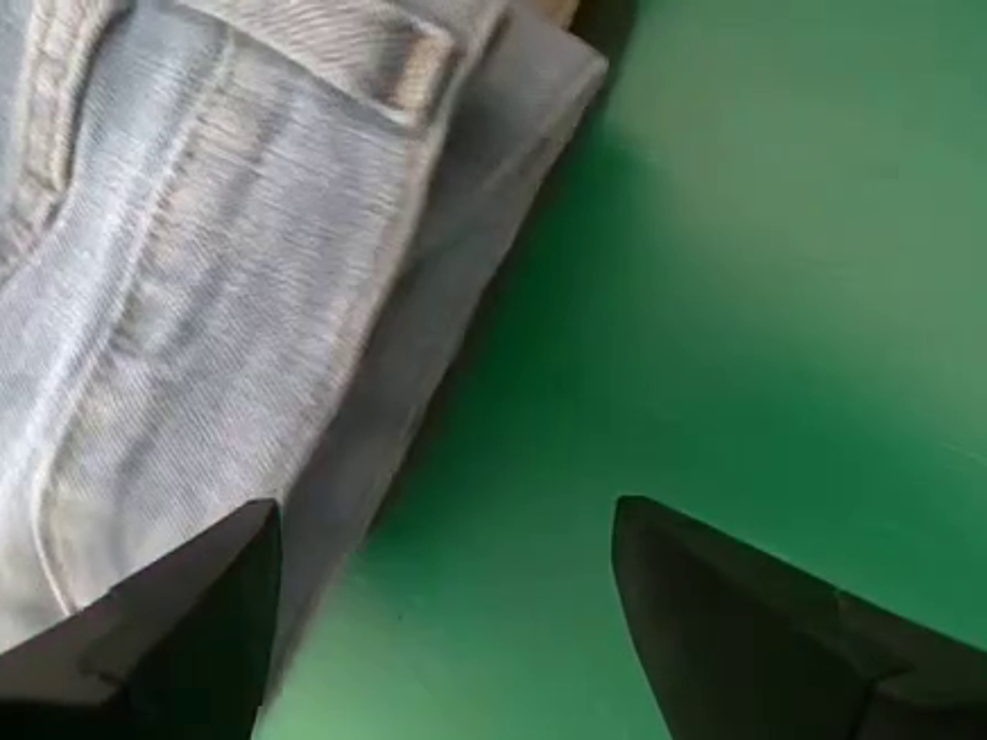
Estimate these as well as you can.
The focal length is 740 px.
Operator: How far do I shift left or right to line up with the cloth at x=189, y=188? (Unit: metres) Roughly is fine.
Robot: left: 0.05
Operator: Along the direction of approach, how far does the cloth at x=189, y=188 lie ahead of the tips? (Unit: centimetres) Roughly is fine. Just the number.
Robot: 4
